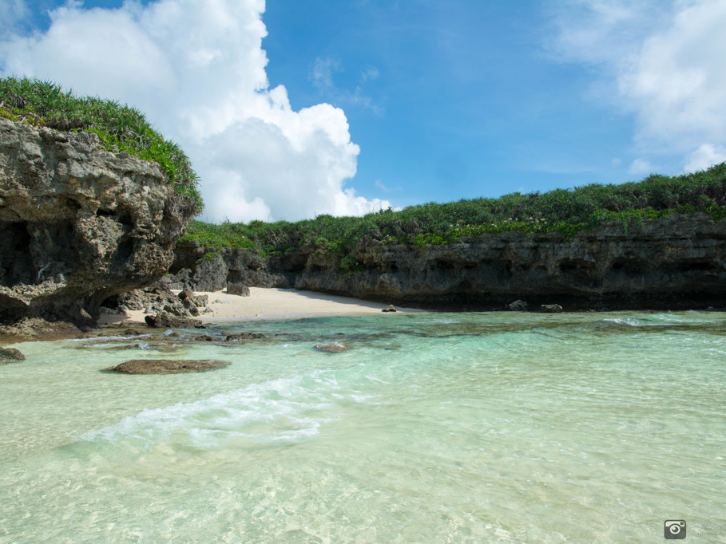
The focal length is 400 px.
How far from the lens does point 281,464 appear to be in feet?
10.1

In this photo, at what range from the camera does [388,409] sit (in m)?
4.65

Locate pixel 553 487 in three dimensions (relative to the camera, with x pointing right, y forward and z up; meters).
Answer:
(1.24, 2.62, -1.41)

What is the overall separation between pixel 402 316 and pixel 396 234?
7814 mm

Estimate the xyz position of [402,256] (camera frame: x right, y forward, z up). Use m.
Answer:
(2.53, 25.53, 0.98)

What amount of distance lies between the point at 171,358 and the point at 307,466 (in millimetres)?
6119

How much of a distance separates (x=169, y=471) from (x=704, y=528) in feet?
11.0

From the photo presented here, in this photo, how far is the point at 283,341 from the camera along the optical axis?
35.9 feet

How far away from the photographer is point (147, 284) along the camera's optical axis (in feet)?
48.4

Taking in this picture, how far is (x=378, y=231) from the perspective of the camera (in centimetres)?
2707

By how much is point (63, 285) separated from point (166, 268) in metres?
3.79

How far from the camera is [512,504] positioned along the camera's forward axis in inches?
95.7

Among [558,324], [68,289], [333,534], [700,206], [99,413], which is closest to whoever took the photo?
[333,534]

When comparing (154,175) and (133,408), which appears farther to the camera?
(154,175)

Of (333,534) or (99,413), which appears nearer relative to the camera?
(333,534)

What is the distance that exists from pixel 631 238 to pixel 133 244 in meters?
22.4

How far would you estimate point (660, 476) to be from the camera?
8.89 ft

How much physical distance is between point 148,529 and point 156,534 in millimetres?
85

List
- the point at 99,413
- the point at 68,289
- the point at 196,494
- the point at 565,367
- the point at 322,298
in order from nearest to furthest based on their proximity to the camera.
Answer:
the point at 196,494
the point at 99,413
the point at 565,367
the point at 68,289
the point at 322,298

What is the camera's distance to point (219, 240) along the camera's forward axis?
28.4 meters

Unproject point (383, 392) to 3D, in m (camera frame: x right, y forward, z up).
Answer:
(0.29, 5.54, -1.66)

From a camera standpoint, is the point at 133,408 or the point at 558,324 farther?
the point at 558,324

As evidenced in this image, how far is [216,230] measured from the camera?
3361 centimetres
